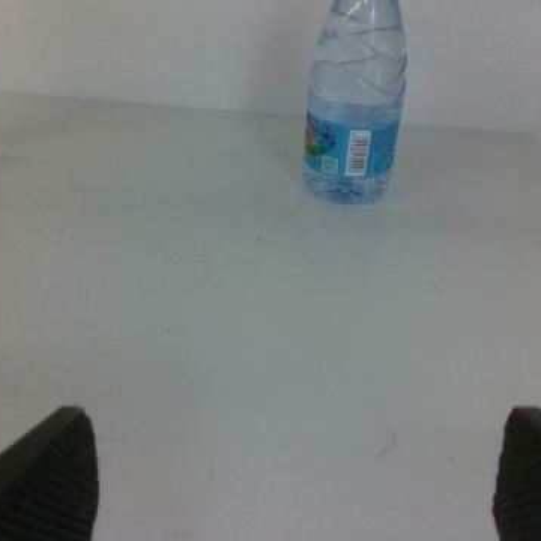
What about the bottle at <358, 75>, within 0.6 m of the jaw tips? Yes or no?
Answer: yes
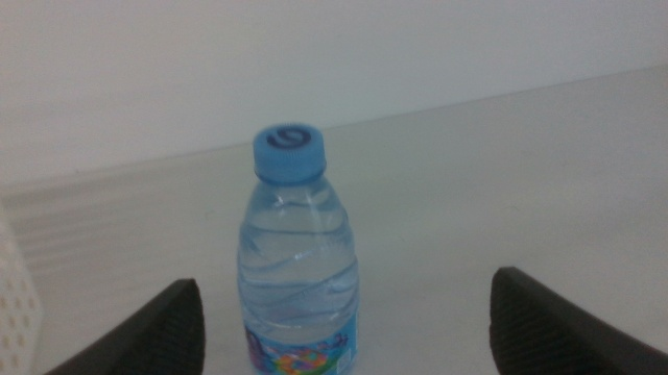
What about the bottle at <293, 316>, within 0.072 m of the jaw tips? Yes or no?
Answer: no
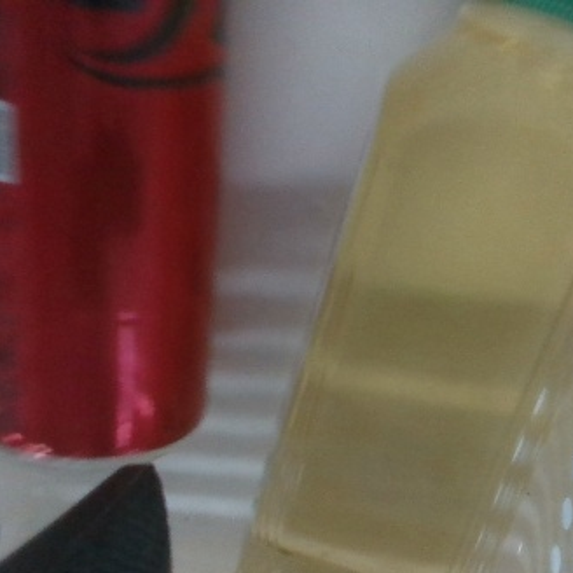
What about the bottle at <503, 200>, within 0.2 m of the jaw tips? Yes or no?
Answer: yes
